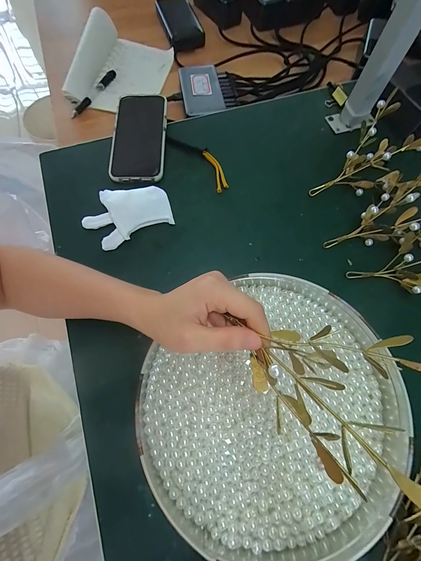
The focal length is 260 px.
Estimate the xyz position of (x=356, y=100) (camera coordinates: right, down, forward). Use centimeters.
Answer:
(22.4, -27.7, 40.6)

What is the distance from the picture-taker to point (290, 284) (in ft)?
1.110

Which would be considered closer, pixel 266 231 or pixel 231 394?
pixel 231 394

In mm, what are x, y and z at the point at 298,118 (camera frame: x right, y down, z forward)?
(153, -281, 458)

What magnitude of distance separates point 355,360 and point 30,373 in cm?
43.5

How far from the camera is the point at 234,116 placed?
46.1 centimetres

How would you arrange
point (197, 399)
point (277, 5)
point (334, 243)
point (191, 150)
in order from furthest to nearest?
point (277, 5) > point (191, 150) > point (334, 243) > point (197, 399)

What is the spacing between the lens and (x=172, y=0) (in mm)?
595

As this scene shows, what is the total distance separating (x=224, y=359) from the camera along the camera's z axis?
0.309 metres

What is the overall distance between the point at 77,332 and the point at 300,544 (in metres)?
0.319

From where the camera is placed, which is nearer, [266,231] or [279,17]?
[266,231]

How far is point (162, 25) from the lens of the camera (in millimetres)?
581

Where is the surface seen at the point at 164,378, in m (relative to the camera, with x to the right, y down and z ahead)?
(-0.052, 0.110, 0.297)

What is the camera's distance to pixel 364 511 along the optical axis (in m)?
0.263

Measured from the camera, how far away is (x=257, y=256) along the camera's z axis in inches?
14.66

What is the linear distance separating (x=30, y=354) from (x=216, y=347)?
0.356m

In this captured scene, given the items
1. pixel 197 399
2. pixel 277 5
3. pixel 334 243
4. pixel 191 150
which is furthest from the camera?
pixel 277 5

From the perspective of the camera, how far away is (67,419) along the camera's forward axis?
346mm

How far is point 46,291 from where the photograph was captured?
0.967 ft

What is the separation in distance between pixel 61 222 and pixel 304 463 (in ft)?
1.381

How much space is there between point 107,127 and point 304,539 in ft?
2.119

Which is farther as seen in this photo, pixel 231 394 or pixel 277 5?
pixel 277 5

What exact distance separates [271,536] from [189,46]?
31.40 inches
